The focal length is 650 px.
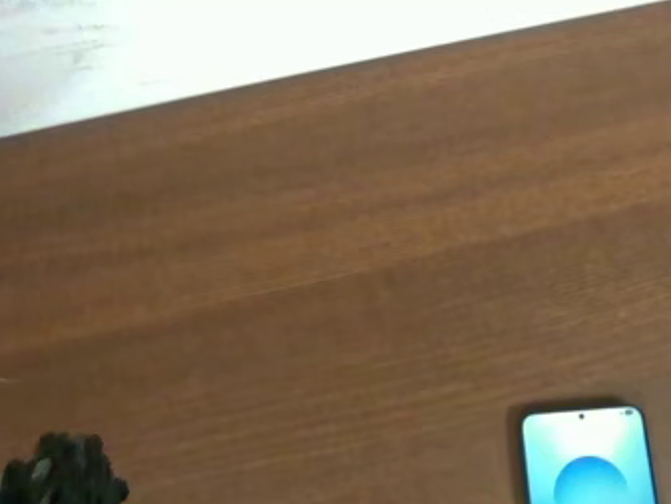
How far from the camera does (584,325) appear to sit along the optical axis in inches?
15.44

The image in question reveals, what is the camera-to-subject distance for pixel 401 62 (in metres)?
0.455

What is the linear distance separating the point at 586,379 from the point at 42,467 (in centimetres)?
35.6

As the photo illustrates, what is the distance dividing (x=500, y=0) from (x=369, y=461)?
1.007 feet

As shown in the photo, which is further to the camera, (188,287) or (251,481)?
(188,287)

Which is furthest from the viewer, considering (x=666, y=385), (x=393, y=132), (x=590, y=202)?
(x=393, y=132)

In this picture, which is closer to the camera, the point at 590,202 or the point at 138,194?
the point at 590,202

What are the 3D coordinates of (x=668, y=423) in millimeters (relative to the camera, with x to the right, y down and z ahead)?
(202, 105, 371)

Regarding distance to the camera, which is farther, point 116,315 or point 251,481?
point 116,315

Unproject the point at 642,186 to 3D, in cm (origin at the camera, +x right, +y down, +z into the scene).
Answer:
(20.7, -4.4, 41.3)

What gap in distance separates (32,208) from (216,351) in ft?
0.520

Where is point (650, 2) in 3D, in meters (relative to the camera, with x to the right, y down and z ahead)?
(0.233, -0.185, 0.449)

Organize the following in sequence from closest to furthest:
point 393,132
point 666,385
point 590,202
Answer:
point 666,385
point 590,202
point 393,132

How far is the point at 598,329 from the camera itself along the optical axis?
0.391 metres

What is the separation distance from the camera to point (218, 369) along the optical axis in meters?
0.411

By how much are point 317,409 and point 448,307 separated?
10.2cm

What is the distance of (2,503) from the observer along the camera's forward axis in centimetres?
8.0

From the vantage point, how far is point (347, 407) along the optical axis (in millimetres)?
396

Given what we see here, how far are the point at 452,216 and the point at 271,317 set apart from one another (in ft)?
0.437

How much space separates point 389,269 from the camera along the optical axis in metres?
0.416

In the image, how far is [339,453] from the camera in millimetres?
389

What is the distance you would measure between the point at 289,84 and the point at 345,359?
195mm

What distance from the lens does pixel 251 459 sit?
0.394 m
